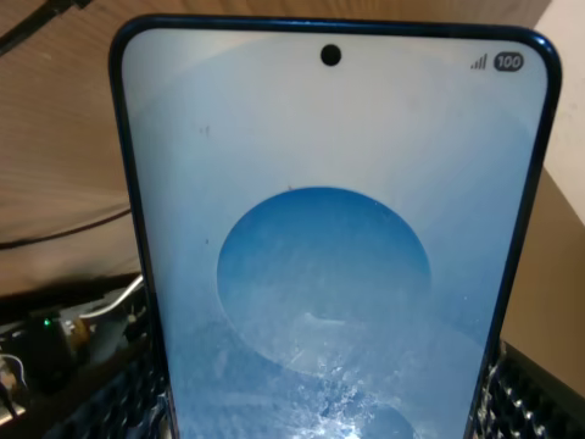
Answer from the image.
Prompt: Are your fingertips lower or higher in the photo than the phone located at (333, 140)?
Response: In the photo, the fingertips appear lower than the phone located at (333, 140).

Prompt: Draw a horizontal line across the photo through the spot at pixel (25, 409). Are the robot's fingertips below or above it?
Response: In the photo, the robot's fingertips are above the spot at pixel (25, 409).

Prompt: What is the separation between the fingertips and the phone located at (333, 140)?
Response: Right now, the phone located at (333, 140) is 2.1 in from the gripper tips.

